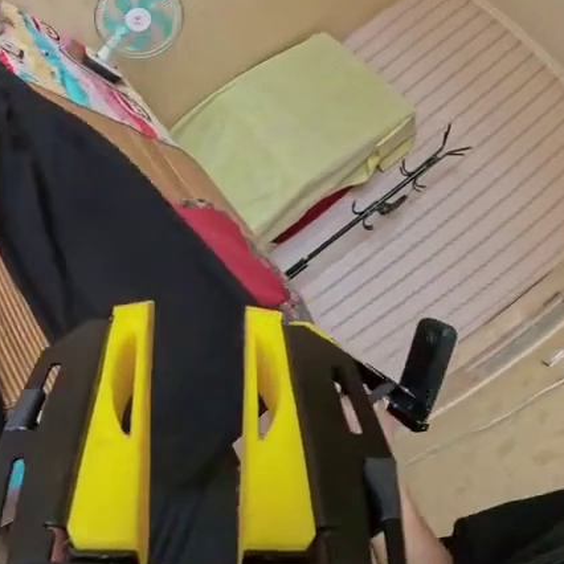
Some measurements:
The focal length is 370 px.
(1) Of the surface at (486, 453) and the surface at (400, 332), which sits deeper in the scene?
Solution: From the camera's viewpoint, the farther of the surface at (486, 453) and the surface at (400, 332) is the surface at (400, 332).
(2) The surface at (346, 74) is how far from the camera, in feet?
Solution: The surface at (346, 74) sits 7.7 ft from the camera.
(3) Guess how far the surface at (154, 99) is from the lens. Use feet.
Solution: Measured from the camera, the surface at (154, 99) is 6.6 ft away.
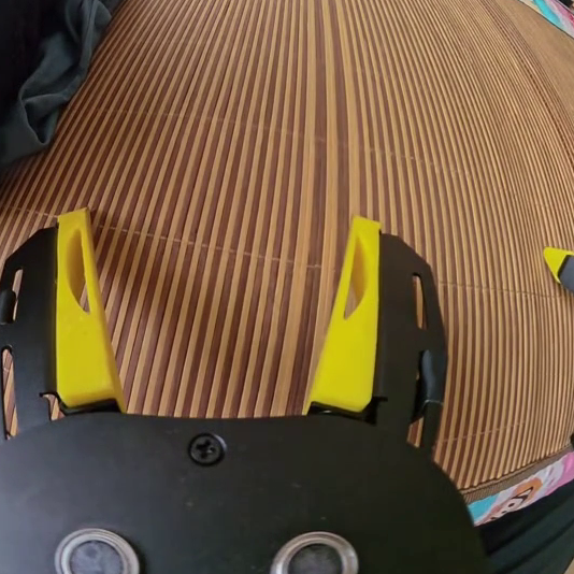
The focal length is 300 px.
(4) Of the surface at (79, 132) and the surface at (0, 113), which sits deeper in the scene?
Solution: From the camera's viewpoint, the farther of the surface at (79, 132) and the surface at (0, 113) is the surface at (79, 132).
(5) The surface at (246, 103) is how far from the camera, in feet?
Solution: The surface at (246, 103) sits 0.6 ft from the camera.
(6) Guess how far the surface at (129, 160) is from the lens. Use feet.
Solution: Measured from the camera, the surface at (129, 160) is 0.5 ft away.
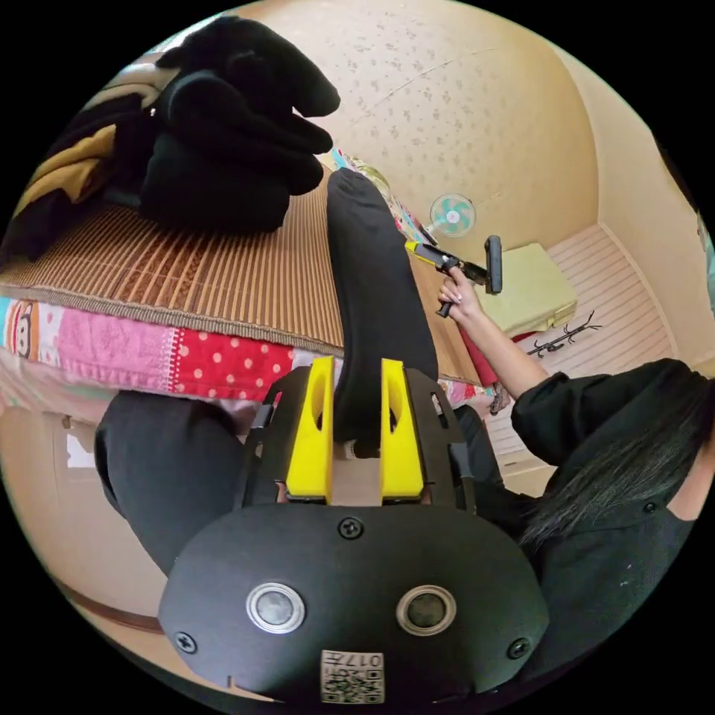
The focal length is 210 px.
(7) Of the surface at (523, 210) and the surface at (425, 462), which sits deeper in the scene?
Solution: From the camera's viewpoint, the farther of the surface at (523, 210) and the surface at (425, 462) is the surface at (523, 210).
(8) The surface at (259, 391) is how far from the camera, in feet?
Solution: The surface at (259, 391) sits 0.7 ft from the camera.
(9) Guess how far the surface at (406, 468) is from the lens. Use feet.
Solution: Measured from the camera, the surface at (406, 468) is 0.2 ft away.
